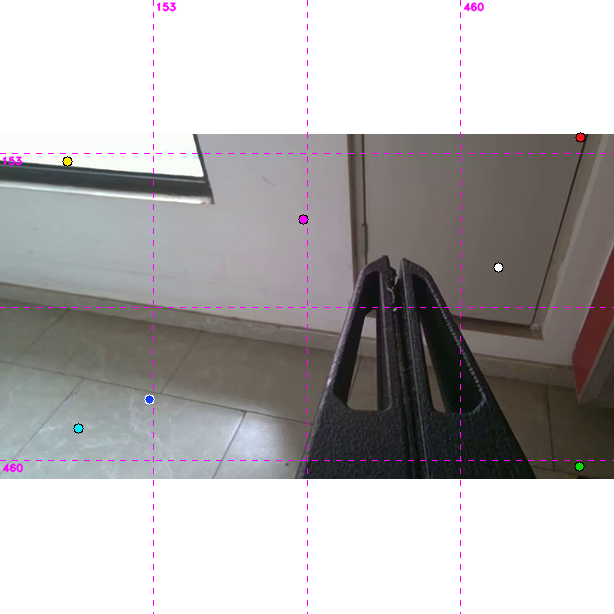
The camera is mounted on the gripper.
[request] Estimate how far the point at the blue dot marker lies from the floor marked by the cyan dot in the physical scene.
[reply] Approximately 0.21 meters
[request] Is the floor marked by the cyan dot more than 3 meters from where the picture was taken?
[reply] No
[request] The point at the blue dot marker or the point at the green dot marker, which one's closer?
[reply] The point at the green dot marker
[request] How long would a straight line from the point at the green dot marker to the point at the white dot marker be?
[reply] Approximately 0.57 meters
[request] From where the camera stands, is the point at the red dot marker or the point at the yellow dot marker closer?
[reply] The point at the red dot marker
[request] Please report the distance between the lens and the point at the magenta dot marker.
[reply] Approximately 1.25 meters
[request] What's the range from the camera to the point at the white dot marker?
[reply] Approximately 1.19 meters
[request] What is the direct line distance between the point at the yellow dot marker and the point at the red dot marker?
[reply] Approximately 1.43 meters
